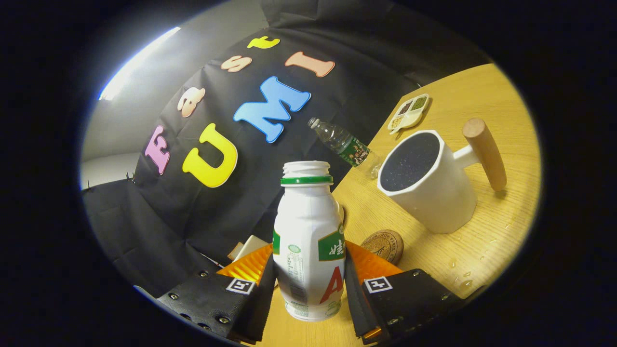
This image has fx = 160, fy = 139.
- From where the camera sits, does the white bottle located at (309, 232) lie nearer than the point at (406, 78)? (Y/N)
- Y.
